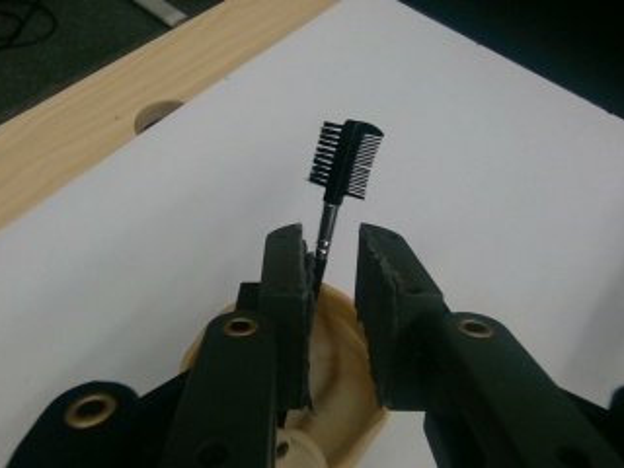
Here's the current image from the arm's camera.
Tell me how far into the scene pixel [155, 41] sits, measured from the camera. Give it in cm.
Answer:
36.6 cm.
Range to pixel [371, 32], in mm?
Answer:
383 mm.
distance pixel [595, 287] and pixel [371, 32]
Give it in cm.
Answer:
27.3 cm.
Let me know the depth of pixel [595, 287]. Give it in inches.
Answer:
10.8 in.
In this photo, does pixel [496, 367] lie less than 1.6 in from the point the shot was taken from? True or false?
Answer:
False.
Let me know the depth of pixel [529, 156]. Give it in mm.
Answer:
326 mm.
